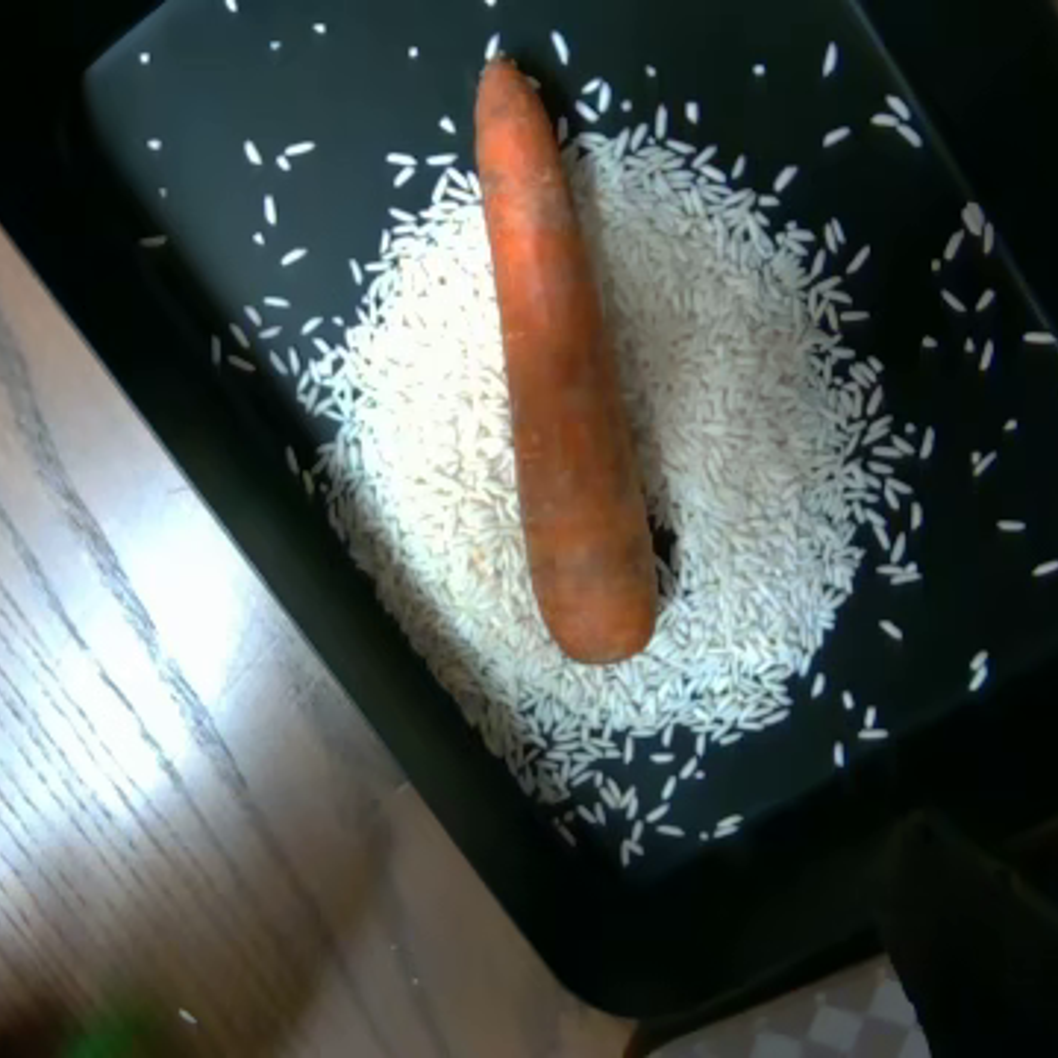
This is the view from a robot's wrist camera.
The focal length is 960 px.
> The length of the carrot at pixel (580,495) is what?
about 129 mm
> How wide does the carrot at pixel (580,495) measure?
about 23 mm
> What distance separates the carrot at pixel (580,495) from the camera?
about 209 mm
